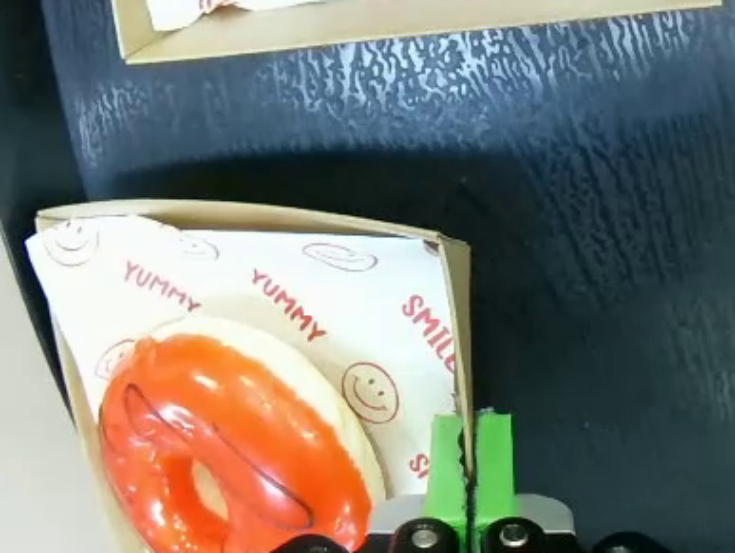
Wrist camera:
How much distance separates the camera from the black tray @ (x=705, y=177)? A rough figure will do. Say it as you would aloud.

One hundred fifty-three millimetres.

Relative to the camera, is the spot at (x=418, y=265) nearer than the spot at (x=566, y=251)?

Yes.

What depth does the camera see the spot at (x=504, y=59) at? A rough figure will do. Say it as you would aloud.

One hundred fifty-seven millimetres.

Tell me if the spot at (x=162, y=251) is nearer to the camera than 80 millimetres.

No.

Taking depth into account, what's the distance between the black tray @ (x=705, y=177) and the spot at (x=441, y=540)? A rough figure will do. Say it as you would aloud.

One hundred ten millimetres.

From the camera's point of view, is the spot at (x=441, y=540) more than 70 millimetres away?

Yes.

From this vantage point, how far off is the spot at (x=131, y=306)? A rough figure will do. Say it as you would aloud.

One hundred sixty-four millimetres.

